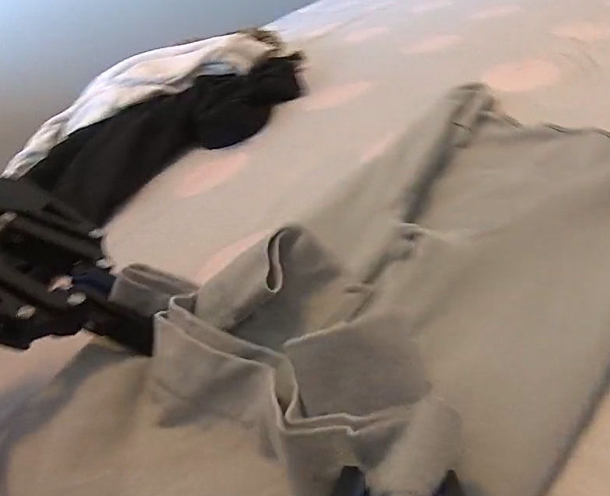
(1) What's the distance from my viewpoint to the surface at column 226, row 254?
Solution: Around 0.410 m
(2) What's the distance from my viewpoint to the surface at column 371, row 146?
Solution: Around 0.475 m
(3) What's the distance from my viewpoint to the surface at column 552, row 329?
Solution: Around 0.223 m
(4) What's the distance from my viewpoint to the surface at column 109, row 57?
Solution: Around 1.857 m
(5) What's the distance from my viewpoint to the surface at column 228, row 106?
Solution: Around 0.574 m
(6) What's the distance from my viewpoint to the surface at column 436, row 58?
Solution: Around 0.631 m
